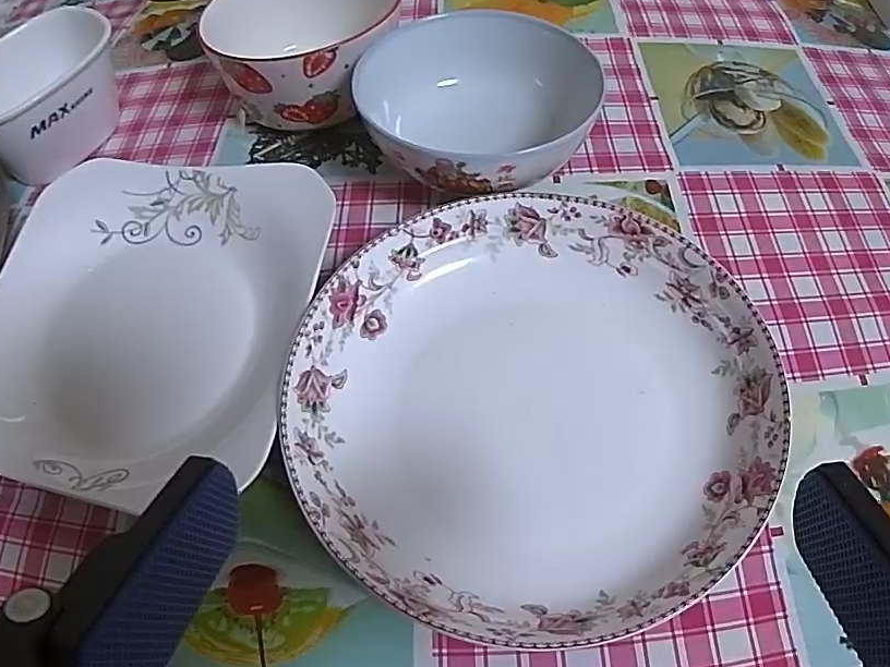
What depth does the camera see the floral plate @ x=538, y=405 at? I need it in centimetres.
roughly 24.9 centimetres
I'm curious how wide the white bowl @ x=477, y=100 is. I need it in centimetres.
roughly 11.2 centimetres
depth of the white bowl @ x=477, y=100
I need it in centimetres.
roughly 33.6 centimetres
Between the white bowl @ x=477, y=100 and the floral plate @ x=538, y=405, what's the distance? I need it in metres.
roughly 0.165 metres
